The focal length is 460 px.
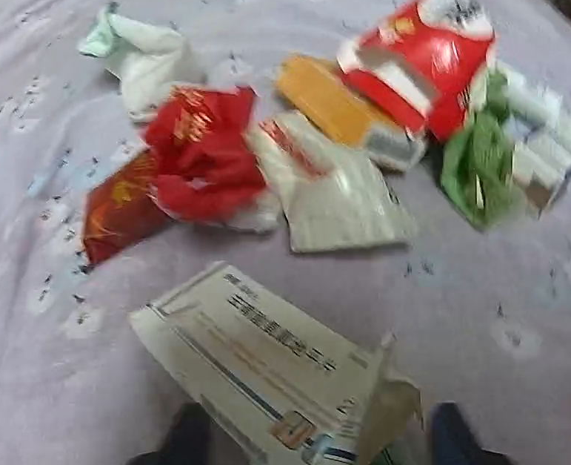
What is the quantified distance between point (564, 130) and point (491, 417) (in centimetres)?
18.4

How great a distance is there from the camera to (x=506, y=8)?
0.448m

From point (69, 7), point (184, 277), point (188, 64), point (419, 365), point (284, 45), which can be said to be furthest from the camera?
point (69, 7)

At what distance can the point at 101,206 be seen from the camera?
8.22 inches

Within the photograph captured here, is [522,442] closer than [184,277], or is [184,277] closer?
[522,442]

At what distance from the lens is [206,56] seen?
347 millimetres

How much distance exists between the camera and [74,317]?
8.02 inches

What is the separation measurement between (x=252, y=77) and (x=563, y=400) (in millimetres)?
289

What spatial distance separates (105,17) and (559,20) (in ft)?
1.645

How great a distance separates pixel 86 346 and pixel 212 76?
21.8 cm

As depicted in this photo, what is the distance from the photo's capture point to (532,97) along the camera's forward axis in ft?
0.925

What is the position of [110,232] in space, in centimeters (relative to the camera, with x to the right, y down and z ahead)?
(-8.5, -0.2, 21.0)

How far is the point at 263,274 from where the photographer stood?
218 millimetres

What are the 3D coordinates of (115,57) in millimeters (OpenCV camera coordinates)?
(-117, -122, 283)

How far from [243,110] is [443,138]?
0.104 metres

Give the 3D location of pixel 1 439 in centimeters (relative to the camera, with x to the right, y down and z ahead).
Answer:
(-13.3, 8.8, 16.3)

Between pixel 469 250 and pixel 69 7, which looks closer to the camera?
pixel 469 250

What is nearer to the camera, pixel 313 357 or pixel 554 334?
pixel 313 357

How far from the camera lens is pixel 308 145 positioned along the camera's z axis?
21.9 centimetres

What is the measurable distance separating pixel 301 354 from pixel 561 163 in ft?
0.601

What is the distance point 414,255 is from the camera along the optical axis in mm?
224

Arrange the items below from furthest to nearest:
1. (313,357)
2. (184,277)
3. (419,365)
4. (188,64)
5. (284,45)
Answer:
(284,45) → (188,64) → (184,277) → (419,365) → (313,357)

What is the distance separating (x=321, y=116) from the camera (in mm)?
246
